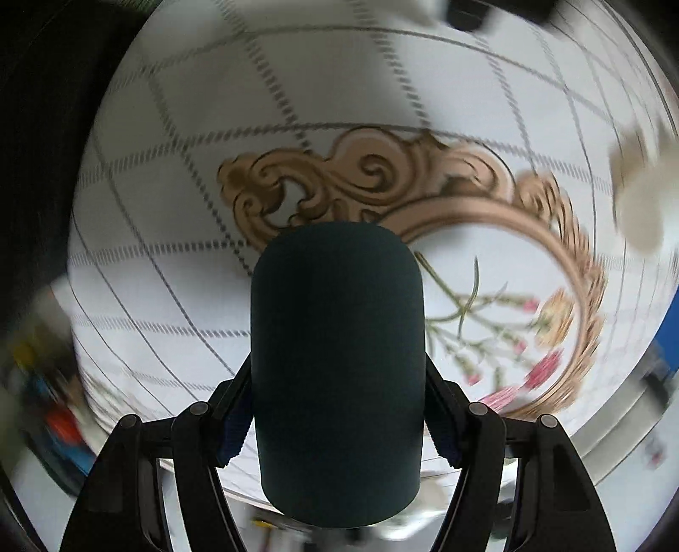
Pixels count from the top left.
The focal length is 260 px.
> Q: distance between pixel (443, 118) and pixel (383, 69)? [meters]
0.042
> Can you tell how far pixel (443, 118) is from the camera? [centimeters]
11.1
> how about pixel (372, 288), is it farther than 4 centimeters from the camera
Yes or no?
yes
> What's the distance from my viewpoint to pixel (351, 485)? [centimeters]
6.7
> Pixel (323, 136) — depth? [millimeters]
119
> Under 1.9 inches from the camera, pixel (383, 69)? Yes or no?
no
